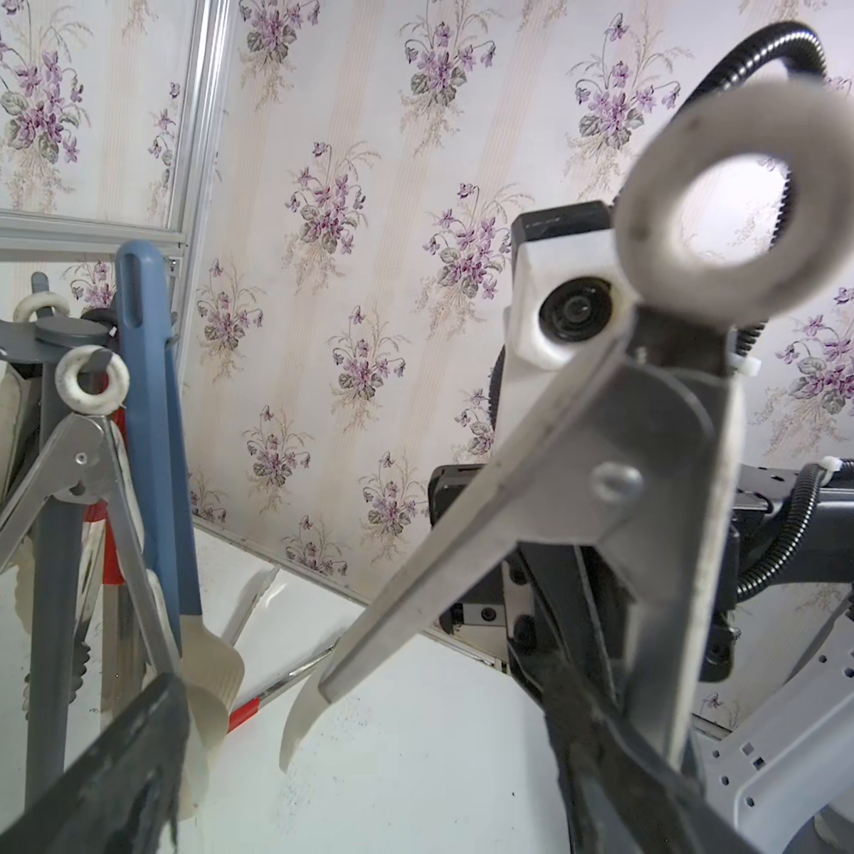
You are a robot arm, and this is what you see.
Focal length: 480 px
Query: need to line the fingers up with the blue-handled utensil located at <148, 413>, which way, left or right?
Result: left
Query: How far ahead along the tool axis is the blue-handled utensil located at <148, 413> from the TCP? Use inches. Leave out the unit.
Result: 4.4
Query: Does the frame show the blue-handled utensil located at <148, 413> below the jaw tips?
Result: no
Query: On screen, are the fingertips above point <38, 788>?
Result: yes
